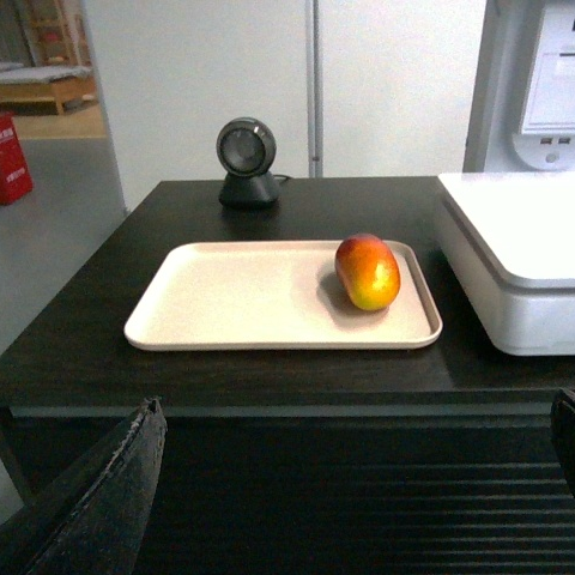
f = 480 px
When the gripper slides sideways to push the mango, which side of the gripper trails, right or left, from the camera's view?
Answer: Left
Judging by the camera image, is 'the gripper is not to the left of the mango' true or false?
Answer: False
